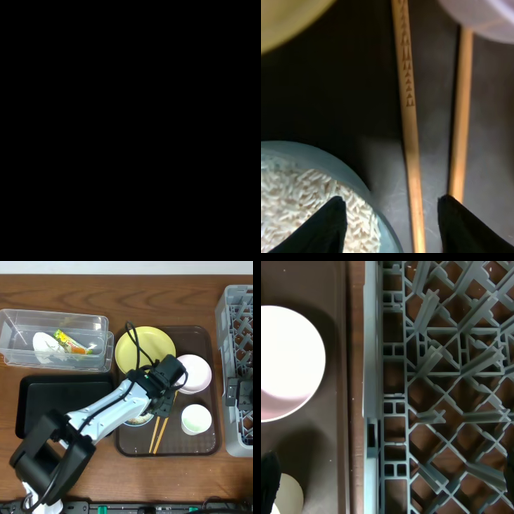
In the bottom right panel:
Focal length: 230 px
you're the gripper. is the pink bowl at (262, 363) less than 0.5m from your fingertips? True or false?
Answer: true
